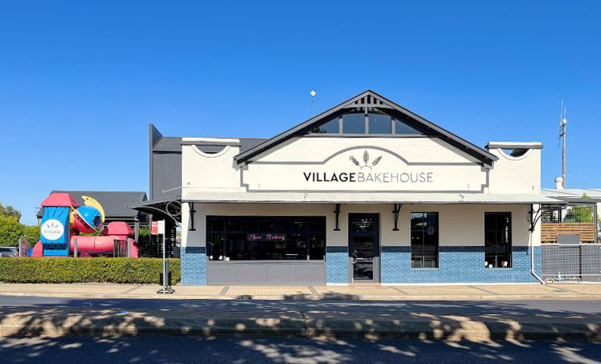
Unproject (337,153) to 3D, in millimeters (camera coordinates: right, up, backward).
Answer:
(1407, 1104, -19516)

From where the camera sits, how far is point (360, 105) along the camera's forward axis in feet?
64.1

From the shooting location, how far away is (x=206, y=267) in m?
19.0

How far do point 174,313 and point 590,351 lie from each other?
6.18m

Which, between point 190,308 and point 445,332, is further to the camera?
point 190,308

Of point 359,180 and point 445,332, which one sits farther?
point 359,180

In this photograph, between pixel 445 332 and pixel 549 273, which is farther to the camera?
pixel 549 273

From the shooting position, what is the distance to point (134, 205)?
19.4 m

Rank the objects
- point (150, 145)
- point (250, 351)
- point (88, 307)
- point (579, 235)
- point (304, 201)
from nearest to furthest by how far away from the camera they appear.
point (250, 351) → point (88, 307) → point (304, 201) → point (579, 235) → point (150, 145)

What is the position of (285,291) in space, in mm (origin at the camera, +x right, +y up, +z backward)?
(-495, -3707, -17266)

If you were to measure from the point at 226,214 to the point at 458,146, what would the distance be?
9243 millimetres

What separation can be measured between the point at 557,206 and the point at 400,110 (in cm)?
735

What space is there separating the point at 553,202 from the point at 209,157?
12.5 meters

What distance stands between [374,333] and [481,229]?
44.9 ft

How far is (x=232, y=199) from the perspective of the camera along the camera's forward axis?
17.7 metres

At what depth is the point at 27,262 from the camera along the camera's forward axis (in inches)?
752

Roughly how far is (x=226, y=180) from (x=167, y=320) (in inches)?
476

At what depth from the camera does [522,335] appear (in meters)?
7.34

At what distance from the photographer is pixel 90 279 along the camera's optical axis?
756 inches

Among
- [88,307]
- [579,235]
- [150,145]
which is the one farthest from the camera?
[150,145]

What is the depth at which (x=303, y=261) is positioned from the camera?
19281mm

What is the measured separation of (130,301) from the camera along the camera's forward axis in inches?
563

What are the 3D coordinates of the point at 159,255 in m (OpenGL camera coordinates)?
(-6.81, -3.56, -24.59)
